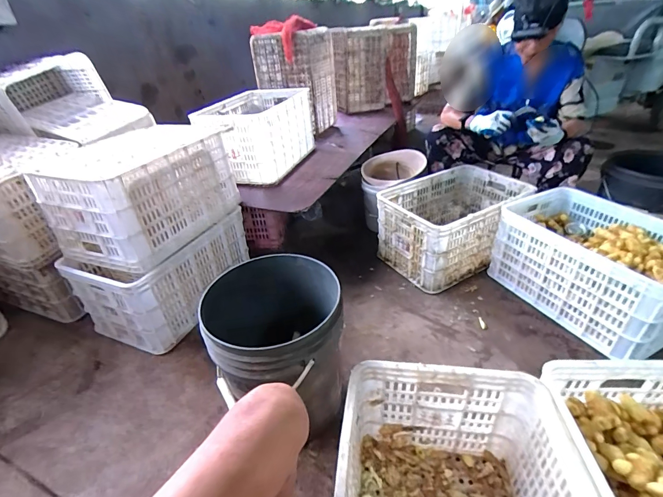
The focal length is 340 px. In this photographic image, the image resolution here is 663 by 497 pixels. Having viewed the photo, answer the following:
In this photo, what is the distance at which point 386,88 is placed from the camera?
8.015 ft

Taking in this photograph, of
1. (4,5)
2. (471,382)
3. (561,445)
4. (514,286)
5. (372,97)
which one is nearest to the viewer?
(561,445)

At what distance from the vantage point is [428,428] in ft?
2.51

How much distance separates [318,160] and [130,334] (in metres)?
1.09

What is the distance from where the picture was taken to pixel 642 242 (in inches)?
42.06

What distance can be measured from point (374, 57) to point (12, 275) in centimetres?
222.3

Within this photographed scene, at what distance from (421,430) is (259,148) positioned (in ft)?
3.87

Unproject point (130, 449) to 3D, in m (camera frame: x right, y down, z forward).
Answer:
(-0.501, 0.502, 0.859)

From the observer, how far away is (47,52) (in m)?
1.49

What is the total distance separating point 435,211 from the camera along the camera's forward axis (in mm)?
1621

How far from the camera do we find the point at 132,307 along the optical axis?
3.341 ft

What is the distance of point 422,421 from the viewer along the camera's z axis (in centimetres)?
75.1

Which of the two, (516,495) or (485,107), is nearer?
(516,495)

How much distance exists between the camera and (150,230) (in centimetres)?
100.1

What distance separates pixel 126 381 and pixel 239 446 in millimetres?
832

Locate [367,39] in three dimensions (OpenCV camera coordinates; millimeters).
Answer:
(250, -1453, 2396)

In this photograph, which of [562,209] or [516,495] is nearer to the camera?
[516,495]

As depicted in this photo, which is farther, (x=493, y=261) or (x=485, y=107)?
(x=485, y=107)

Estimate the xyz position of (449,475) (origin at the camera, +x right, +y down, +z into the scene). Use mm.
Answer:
(258, 497, 754)

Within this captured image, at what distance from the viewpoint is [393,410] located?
0.74m

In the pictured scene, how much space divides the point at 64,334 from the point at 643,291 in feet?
5.90

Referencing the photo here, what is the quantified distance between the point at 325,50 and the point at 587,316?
5.739 feet

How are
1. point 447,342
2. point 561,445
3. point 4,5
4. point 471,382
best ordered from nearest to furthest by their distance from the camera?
point 561,445 < point 471,382 < point 447,342 < point 4,5
